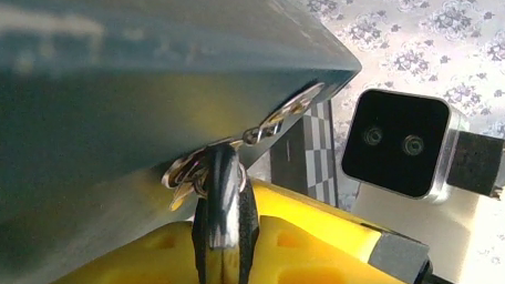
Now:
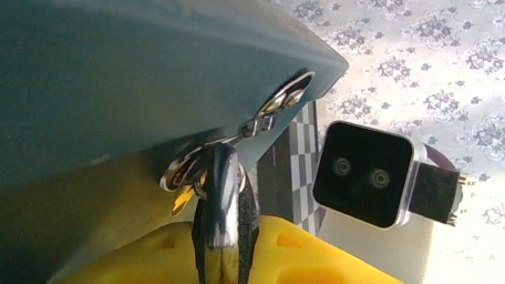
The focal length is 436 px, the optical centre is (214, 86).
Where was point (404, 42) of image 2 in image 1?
[422, 35]
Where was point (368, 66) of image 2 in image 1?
[384, 59]
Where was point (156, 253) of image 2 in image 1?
on the gripper
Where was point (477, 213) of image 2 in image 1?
[503, 211]
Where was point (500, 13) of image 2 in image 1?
out of view
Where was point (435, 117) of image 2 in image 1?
hidden
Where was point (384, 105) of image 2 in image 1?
hidden
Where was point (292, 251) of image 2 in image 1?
on the gripper
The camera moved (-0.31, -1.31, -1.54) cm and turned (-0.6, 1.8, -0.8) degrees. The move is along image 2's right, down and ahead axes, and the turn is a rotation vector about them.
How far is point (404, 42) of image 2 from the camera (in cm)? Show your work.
In image 1: (422, 35)
Lens distortion: small
With the camera's turn undone = (422, 35) rotated by (0.6, -1.8, 0.8) degrees = (406, 34)
Parallax in y = 34 - 42 = -8 px, too small to triangulate
Estimated depth ~ 69.9 cm
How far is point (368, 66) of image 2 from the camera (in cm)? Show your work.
In image 1: (384, 59)
Lens distortion: small
With the camera's turn undone = (384, 59) rotated by (0.6, -1.8, 0.8) degrees = (369, 57)
Parallax in y = 57 - 66 = -9 px, too small to triangulate
Estimated depth ~ 71.7 cm
